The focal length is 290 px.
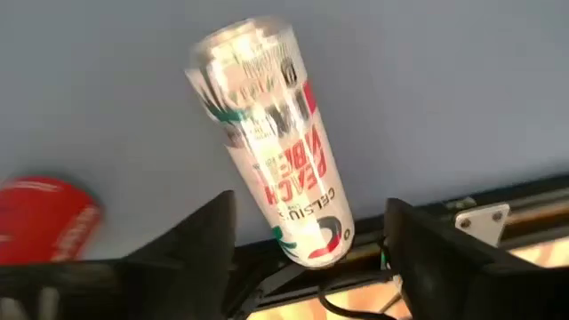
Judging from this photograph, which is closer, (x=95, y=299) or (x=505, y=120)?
(x=95, y=299)

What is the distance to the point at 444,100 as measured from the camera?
7.74 inches

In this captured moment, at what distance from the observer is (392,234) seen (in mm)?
98

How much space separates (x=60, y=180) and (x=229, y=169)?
103 millimetres

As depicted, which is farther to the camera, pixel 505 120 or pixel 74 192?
pixel 505 120

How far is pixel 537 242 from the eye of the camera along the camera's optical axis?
0.875ft

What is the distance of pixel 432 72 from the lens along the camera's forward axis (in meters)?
0.18

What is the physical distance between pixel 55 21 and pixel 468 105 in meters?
0.25

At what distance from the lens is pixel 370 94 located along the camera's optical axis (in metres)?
0.18

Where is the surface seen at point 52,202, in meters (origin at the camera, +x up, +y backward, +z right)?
(-0.023, -0.163, -0.135)

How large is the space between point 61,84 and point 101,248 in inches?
4.64

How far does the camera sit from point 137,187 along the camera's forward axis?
0.19 metres

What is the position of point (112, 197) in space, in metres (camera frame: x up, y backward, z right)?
(-0.024, -0.189, -0.116)

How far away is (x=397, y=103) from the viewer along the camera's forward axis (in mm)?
192

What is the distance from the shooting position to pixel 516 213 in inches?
9.74

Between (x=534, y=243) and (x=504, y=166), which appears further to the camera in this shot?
(x=534, y=243)

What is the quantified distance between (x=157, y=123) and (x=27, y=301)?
14.8cm
